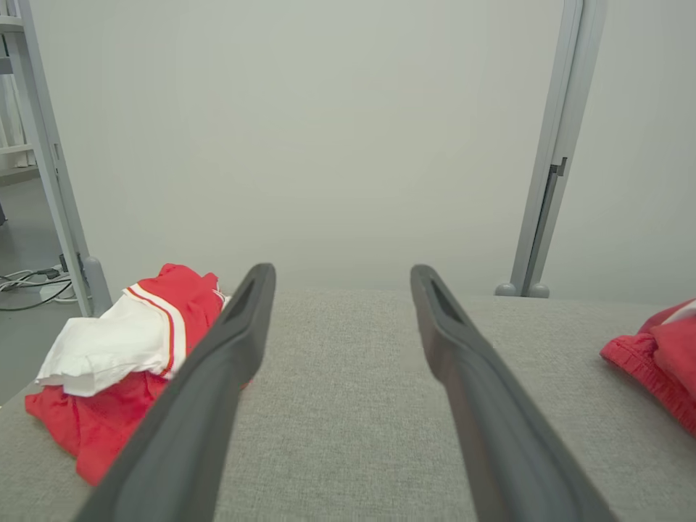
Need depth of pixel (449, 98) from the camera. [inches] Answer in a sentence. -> It's about 24.0 in away.
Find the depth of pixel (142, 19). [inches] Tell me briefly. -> Somewhere near 24.2 in.
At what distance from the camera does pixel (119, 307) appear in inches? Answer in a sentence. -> Pixel (119, 307) sits about 13.1 in away.
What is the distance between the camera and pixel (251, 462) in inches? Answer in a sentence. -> I'd estimate 9.3 in.
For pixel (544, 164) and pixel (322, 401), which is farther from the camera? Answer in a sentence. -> Pixel (544, 164) is further.
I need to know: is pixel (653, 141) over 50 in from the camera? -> No
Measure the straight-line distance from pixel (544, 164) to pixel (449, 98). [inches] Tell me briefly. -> Roughly 8.4 in in a straight line.
